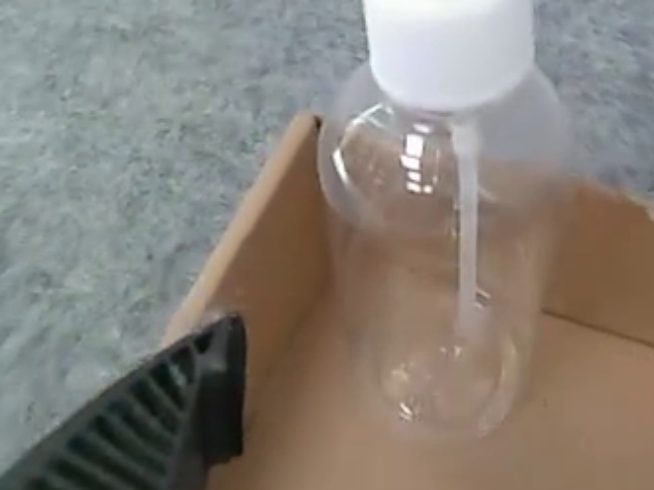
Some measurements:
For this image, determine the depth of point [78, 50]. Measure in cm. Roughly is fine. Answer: 35
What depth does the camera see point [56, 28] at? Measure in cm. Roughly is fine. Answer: 36
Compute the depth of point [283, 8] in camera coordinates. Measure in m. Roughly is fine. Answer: 0.36
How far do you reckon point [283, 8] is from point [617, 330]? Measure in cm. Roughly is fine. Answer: 18
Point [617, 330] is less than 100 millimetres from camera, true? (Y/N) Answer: N.
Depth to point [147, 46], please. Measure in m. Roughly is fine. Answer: 0.35
